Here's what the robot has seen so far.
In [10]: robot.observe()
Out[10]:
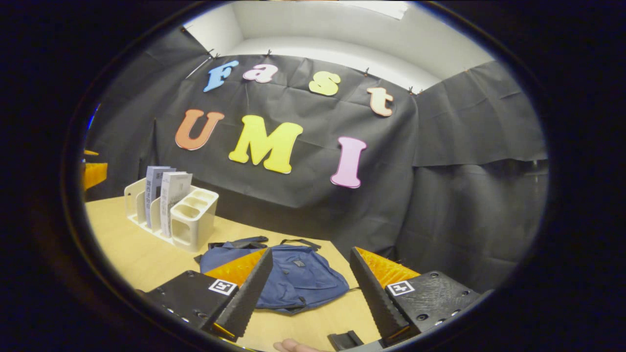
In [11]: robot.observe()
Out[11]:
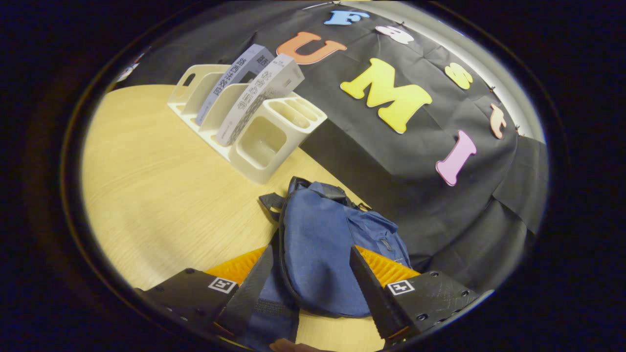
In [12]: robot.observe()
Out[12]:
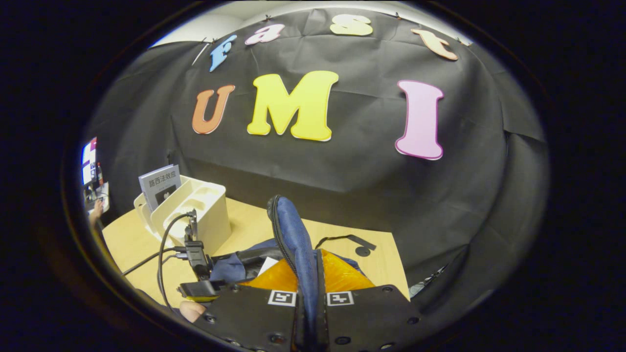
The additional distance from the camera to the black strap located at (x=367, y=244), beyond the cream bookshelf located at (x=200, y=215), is 19.3 cm.
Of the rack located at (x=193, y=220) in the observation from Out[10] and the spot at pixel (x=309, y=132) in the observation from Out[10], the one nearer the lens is the rack located at (x=193, y=220) in the observation from Out[10].
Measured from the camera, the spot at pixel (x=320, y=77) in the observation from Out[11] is 56.4 cm away.
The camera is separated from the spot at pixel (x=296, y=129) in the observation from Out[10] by 81.8 cm.
